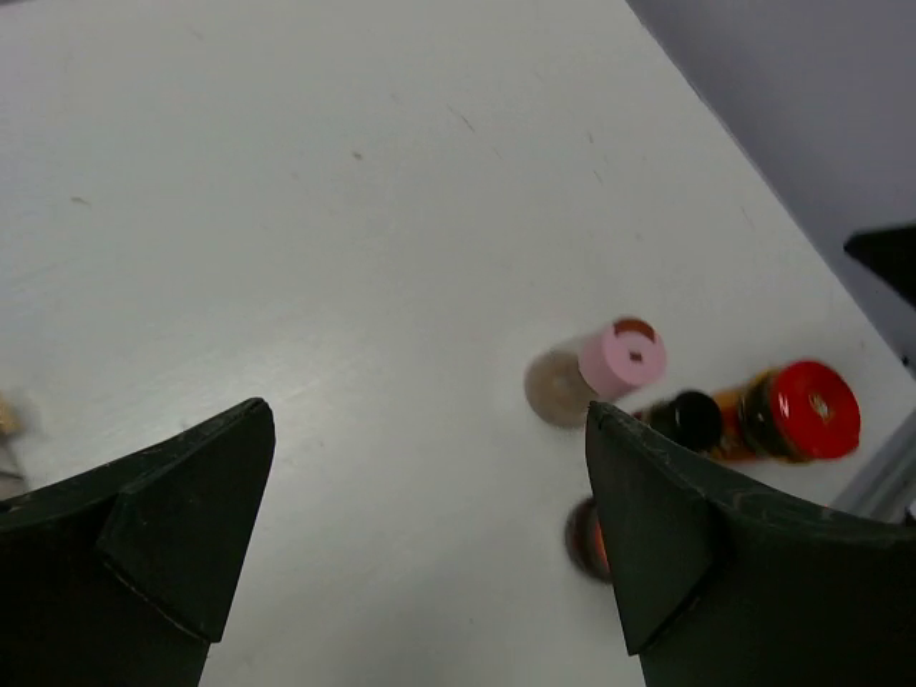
The width across the red-lidded jar at (799, 415) works out to 7 cm.
The camera is separated from the red-lidded jar at (799, 415) by 35 cm.
